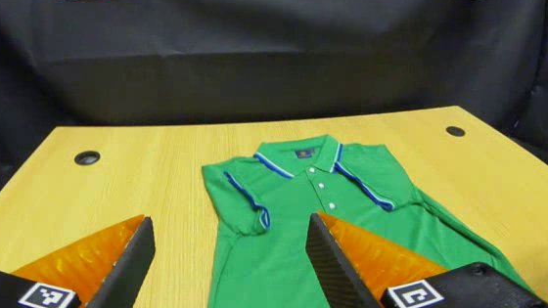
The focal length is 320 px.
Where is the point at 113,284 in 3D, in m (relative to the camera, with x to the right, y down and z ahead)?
(-0.051, 0.053, 0.088)

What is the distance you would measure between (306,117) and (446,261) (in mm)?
479

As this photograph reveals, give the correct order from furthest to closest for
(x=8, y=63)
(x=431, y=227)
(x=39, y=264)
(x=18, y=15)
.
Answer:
(x=8, y=63) → (x=18, y=15) → (x=431, y=227) → (x=39, y=264)

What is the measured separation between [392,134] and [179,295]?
0.519 meters

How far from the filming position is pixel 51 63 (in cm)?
52.6

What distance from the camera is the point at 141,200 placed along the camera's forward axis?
419mm

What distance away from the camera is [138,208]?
1.316 ft

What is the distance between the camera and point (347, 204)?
42.1 centimetres

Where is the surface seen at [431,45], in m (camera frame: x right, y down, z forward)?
(0.387, -0.271, 0.643)

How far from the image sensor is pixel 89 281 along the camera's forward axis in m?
0.086

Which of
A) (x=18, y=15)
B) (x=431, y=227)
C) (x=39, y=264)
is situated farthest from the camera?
(x=18, y=15)

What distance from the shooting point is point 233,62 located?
0.599 metres

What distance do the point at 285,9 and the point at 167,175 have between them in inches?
16.52

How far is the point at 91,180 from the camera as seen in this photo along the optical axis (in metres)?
0.447

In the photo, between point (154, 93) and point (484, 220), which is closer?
point (484, 220)

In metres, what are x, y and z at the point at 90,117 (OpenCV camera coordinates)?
(-0.416, -0.079, 0.621)

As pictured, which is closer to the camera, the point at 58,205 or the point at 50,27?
the point at 58,205

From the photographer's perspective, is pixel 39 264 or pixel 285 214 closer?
pixel 39 264

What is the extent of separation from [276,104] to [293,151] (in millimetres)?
160

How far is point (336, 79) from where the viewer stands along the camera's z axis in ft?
2.163

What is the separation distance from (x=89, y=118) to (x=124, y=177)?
0.890ft

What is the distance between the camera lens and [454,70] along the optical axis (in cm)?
69.5

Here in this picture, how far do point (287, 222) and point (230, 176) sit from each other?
0.434 feet
